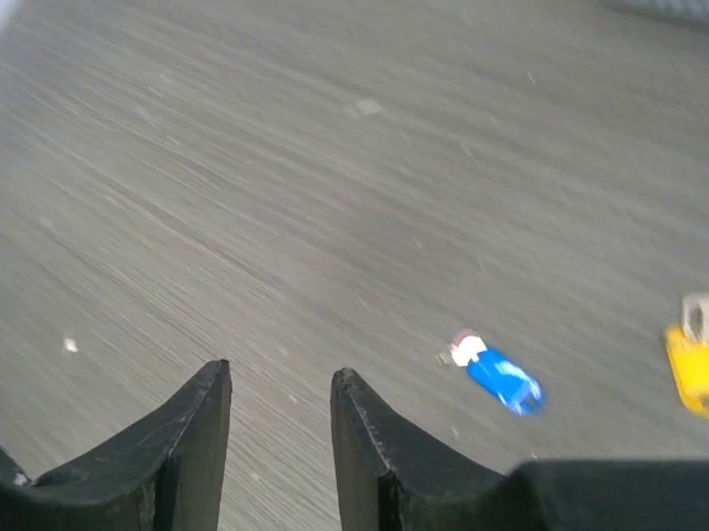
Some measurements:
Along the camera's left-right direction, which way would the tiny blue-tagged key @ 501,377 have to move to get farther from the tiny yellow-tagged key @ 698,370: right or left?
=> left
If the tiny blue-tagged key @ 501,377 slides left in the image, does the sideways gap between it and the tiny yellow-tagged key @ 698,370 get smaller?
=> no
